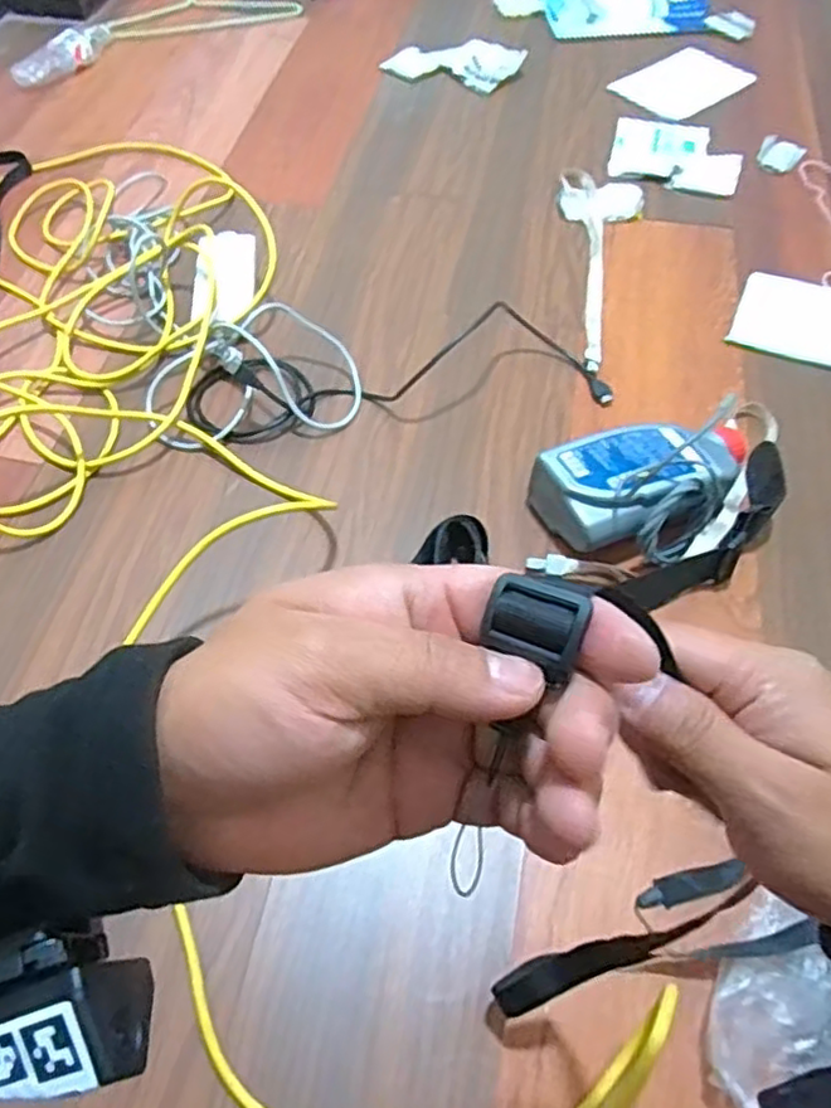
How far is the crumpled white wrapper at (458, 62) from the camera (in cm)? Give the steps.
Edge pixels: (379, 67), (527, 54)
Real size ≈ 26.5 cm
Apparent size = √((527 − 379)² + (67 − 54)²) = 149 px
Focal length ≈ 770 px
Depth = focal length × real size / apparent size = 770 × 26.5 / 149 = 136.9 cm
